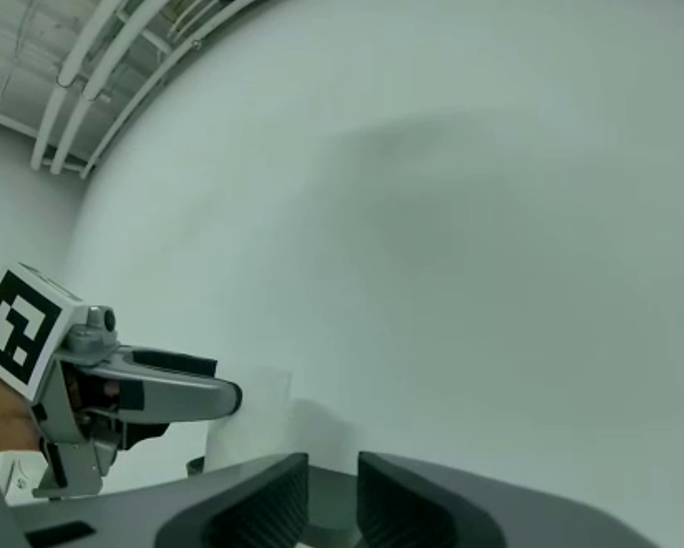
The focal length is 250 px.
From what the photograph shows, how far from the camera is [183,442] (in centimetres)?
28.0

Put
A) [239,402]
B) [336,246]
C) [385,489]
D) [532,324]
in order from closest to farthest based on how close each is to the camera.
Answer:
[385,489] < [239,402] < [532,324] < [336,246]

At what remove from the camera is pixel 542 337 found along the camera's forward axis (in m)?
0.16

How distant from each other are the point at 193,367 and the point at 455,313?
0.789 ft

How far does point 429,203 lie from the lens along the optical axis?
0.782 feet

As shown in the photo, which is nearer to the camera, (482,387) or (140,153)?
(482,387)

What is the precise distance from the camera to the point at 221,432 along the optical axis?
14.4 centimetres

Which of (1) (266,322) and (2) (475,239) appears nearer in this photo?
(2) (475,239)

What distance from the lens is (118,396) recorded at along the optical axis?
0.342 feet

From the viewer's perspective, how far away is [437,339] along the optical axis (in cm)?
19.7

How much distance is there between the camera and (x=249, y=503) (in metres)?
0.05

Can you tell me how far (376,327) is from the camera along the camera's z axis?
0.727 ft

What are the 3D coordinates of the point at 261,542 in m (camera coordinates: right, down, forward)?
(-0.026, 0.085, 0.050)

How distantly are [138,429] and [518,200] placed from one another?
37.3cm

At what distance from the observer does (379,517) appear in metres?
0.07

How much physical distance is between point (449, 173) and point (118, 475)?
85.0cm

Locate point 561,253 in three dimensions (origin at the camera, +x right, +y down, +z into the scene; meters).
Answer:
(0.183, -0.026, 0.176)

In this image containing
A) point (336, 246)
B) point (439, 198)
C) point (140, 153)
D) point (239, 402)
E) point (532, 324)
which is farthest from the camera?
point (140, 153)

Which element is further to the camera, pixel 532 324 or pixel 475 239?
pixel 475 239

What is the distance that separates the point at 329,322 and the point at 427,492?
0.631 feet

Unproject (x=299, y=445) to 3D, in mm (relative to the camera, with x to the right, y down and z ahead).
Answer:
(-43, 171, 211)

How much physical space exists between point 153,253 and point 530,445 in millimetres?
647

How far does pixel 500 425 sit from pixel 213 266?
1.274 feet
